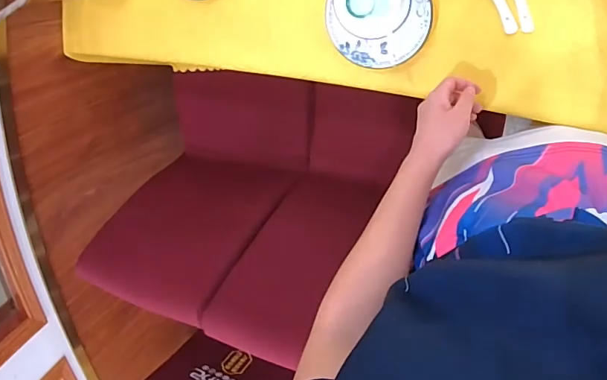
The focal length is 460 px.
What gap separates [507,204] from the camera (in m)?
0.432

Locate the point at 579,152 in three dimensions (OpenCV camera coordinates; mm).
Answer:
(310, -44, 448)

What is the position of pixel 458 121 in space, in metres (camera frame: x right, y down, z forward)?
(0.189, -0.086, 0.536)

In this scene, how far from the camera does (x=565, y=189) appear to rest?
0.407 meters

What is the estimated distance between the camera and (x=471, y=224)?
0.441 m

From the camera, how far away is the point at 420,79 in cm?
64.8

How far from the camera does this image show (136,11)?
2.823 feet

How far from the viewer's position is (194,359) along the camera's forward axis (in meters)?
1.382

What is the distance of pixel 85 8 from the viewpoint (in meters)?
0.896

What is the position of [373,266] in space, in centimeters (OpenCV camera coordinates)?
(6.9, 7.7, 45.2)

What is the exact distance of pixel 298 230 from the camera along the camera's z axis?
89.0cm

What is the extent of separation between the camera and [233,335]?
0.768m
